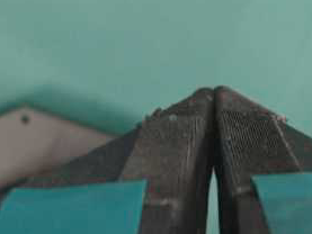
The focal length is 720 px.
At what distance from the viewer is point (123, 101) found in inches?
17.17

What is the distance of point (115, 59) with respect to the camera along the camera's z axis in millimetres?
428

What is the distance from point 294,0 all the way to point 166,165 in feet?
1.084

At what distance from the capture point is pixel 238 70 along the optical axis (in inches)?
17.16

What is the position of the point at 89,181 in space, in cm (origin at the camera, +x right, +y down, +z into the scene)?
(-1.0, 1.0, 10.8)

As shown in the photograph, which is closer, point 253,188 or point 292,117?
point 253,188

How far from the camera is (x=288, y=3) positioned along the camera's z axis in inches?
16.77

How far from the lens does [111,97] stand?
43.5 centimetres

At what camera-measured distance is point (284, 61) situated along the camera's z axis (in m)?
0.436

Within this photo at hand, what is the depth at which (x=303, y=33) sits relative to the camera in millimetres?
432

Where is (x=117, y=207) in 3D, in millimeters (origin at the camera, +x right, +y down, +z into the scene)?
(-5, 12, 100)

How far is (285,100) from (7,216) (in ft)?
1.185

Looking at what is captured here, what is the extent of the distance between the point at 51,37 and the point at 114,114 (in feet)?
0.195

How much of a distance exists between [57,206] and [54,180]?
1.1 centimetres

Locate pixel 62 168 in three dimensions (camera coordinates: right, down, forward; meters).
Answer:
(-0.015, 0.008, 0.115)

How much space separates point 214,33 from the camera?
1.404ft

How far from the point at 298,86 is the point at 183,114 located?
1.007 feet

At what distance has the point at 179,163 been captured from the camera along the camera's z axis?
116 millimetres

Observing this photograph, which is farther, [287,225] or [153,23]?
[153,23]

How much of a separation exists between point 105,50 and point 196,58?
0.055m
